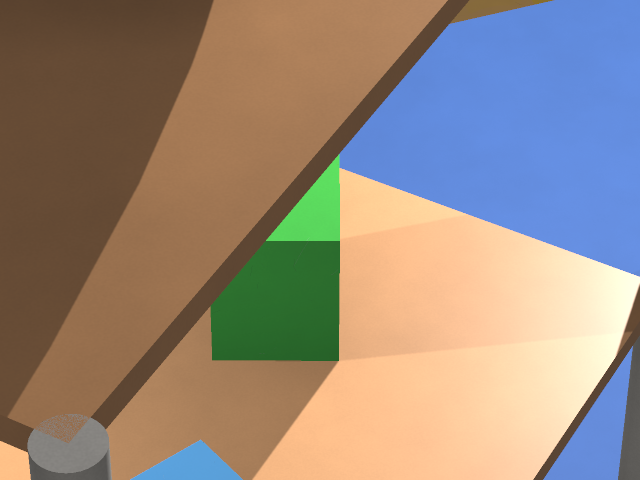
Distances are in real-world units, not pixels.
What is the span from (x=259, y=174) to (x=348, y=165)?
2.902ft

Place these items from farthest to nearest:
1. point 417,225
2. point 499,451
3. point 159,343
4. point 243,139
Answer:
point 417,225, point 499,451, point 243,139, point 159,343

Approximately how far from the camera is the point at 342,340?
1.05m

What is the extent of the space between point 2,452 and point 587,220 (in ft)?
1.99

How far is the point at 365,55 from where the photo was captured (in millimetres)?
733

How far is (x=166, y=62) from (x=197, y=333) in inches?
13.28

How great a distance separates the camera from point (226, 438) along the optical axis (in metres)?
1.01

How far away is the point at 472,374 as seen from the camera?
104.1 centimetres

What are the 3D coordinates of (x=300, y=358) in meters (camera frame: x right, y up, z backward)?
(-0.008, -0.046, -1.045)

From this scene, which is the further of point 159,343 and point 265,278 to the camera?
point 265,278

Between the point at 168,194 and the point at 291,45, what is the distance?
69mm

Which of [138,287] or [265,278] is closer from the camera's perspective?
[138,287]

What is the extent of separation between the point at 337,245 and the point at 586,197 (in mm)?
574

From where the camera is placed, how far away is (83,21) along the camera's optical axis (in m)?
0.74

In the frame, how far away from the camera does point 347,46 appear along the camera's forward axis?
736mm

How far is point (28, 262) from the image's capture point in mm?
672

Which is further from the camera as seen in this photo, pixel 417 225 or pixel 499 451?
pixel 417 225

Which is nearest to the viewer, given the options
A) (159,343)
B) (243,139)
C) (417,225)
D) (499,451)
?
(159,343)

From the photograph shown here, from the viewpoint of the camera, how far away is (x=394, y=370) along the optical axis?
1.04 metres

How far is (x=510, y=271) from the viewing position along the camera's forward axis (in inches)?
42.67

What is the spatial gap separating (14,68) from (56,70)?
1.1 cm

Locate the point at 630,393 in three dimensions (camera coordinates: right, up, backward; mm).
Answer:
(128, -63, -1115)

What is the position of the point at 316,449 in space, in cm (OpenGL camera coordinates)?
(-0.1, -7.8, -101.1)
